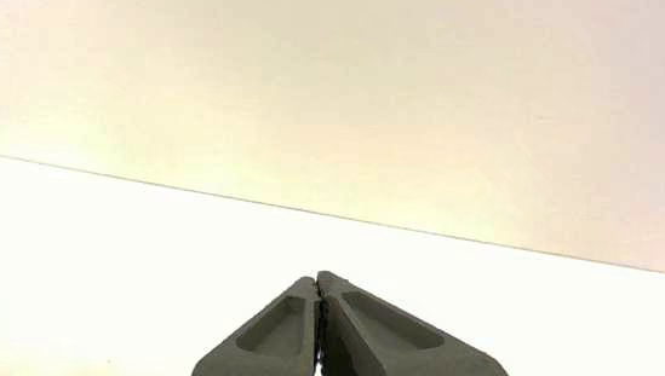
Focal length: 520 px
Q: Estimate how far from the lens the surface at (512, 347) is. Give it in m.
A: 0.508
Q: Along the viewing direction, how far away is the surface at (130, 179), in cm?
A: 73.5
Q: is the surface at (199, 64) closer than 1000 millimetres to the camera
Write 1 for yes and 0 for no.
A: 1
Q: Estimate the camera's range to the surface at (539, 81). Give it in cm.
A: 49.7
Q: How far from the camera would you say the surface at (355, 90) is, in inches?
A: 21.7
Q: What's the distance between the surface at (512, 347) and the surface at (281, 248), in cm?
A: 27.2
